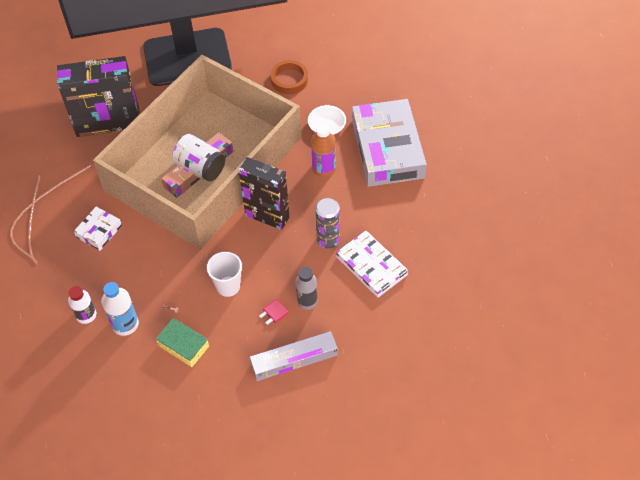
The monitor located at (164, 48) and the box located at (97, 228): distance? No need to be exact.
0.6 metres.
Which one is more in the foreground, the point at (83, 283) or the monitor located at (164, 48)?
The point at (83, 283).
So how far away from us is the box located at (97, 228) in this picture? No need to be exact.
2.2 metres.
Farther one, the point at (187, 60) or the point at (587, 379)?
The point at (187, 60).
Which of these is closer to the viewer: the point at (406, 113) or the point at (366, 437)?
The point at (366, 437).
